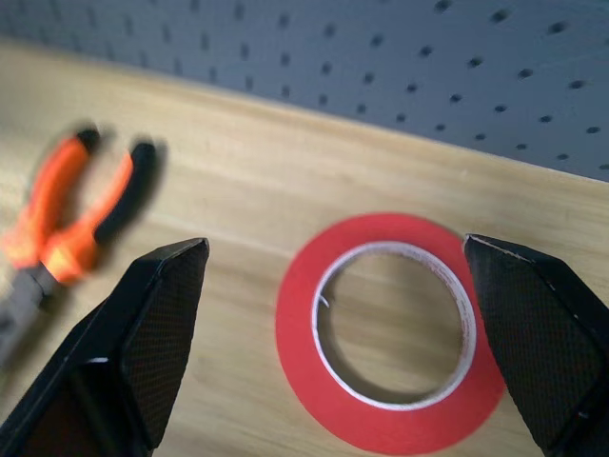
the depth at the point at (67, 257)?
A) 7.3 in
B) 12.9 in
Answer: A
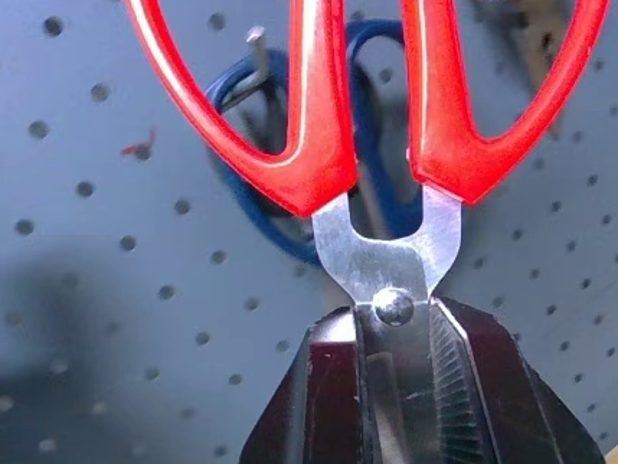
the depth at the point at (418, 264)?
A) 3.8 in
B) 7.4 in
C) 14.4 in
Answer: A
